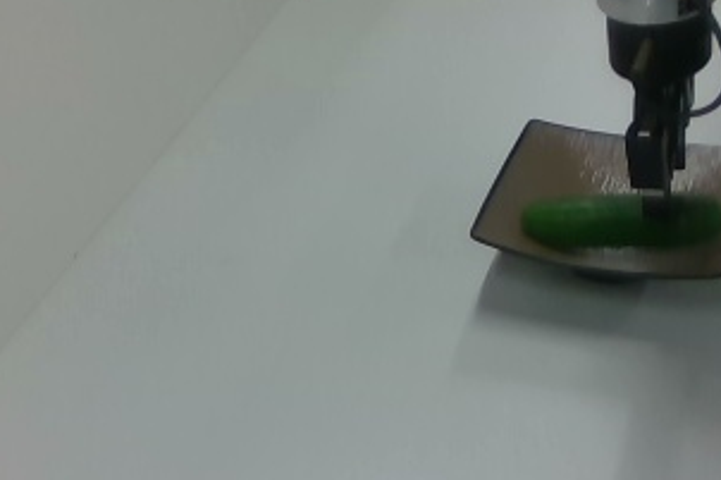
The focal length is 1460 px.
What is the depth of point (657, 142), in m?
1.07
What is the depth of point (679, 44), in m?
1.05
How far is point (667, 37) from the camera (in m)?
1.05
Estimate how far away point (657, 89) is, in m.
1.08
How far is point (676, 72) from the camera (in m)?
1.07
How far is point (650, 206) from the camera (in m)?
1.15
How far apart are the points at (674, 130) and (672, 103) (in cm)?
2.0
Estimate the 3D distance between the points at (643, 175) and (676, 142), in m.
0.04
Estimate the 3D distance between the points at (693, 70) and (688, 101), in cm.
7.0
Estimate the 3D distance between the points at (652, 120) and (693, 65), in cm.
4.8
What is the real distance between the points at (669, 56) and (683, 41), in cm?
1.4
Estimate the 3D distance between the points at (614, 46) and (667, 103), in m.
0.06
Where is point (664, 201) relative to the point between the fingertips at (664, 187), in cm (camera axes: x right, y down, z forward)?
-1.0, 1.4, -3.6
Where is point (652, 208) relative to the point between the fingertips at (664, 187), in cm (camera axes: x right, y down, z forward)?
-1.8, 2.0, -3.2
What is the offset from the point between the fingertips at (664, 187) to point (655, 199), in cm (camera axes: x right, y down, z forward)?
-1.8, 1.3, -3.9
